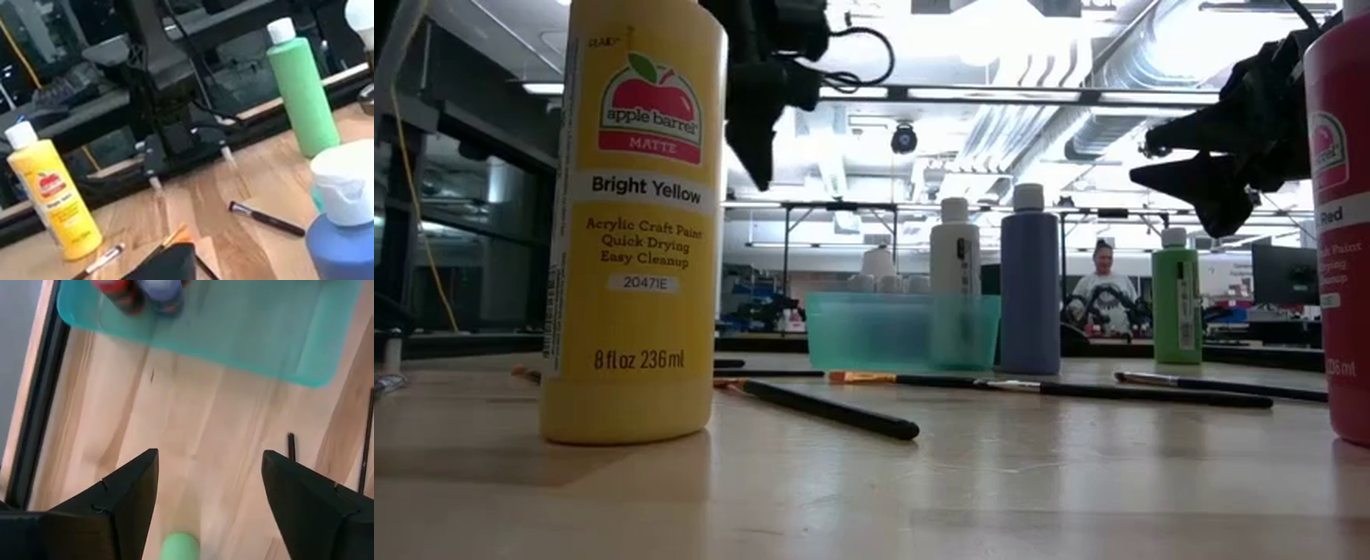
**Checking: how far is the spot at pixel (184, 138) from my camera right now?**
Maybe 77.1 cm.

**How far are the spot at pixel (82, 120) and the spot at pixel (184, 138) from each other?**
It's about 61.2 cm.

**Does the camera see the spot at pixel (38, 166) from a shorter distance than the spot at pixel (69, 15)? Reply YES or NO.**
YES

**Tell me which of the spot at pixel (82, 120) and the spot at pixel (53, 36) sits nearer to the lens.**
the spot at pixel (82, 120)

**Is the spot at pixel (105, 172) farther from the camera than the spot at pixel (97, 239), or is it the other way around?**
That's the spot at pixel (105, 172).

**How far is it from the spot at pixel (38, 166) over to the spot at pixel (97, 239)?**
11.2 cm or so.

